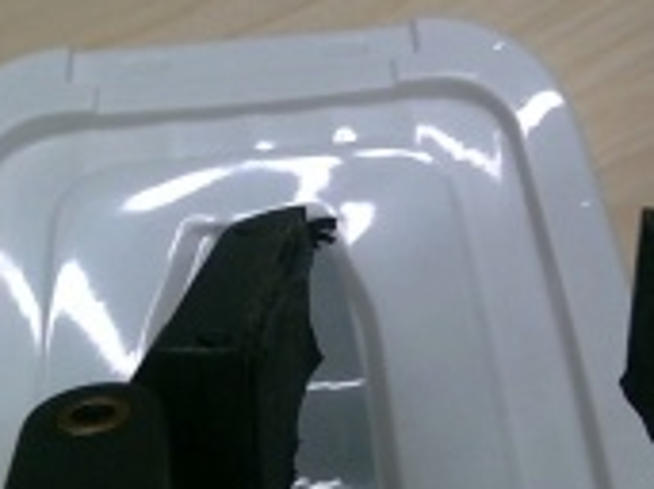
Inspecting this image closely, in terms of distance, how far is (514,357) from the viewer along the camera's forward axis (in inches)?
7.40

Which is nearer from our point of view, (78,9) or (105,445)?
(105,445)

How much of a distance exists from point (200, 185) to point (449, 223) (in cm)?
6.3

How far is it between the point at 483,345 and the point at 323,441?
0.04 m

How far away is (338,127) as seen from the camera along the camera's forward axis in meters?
0.22

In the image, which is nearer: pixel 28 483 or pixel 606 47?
pixel 28 483

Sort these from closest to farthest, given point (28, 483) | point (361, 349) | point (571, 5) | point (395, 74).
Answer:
1. point (28, 483)
2. point (361, 349)
3. point (395, 74)
4. point (571, 5)

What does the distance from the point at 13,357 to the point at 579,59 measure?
0.545ft

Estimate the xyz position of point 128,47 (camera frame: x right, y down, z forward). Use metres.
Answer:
(-0.055, -0.055, 0.238)

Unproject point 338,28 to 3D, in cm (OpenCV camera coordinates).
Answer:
(0.4, -6.2, 23.7)

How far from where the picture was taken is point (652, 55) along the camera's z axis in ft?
0.75

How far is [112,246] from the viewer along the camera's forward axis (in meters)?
0.21

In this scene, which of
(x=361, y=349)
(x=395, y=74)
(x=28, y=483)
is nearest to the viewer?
(x=28, y=483)

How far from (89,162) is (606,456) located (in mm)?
143

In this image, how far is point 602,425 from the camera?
0.17 m

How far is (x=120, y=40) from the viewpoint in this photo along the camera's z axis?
23.9 centimetres

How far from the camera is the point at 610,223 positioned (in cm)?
19.5

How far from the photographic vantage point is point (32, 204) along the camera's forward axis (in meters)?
0.21

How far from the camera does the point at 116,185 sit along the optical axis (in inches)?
8.39

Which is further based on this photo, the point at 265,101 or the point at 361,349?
the point at 265,101

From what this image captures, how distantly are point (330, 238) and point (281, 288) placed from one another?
0.11 meters

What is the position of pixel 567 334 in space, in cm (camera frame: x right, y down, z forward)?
(5.6, 2.1, 18.6)

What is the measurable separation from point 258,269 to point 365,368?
0.10m
